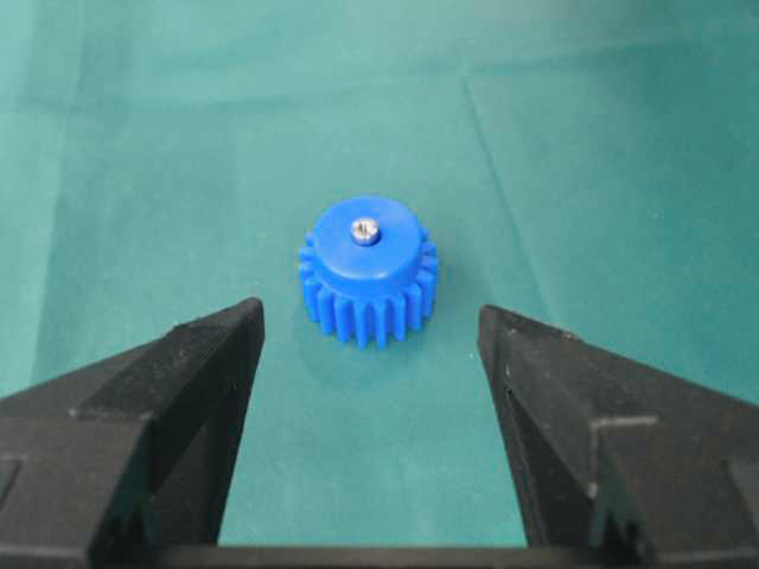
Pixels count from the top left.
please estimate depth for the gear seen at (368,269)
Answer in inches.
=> 13.1 inches from the camera.
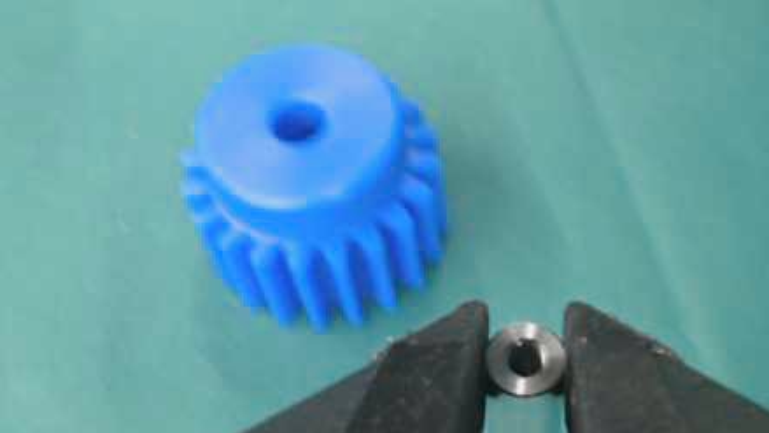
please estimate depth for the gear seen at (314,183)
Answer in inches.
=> 10.4 inches from the camera.
